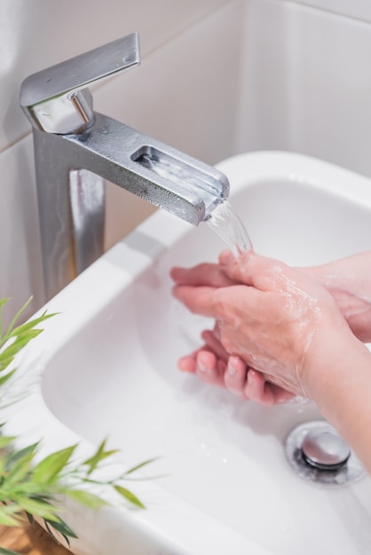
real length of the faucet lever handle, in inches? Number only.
3.9
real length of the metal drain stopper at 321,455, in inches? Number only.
2.7
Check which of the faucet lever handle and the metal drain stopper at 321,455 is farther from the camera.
metal drain stopper
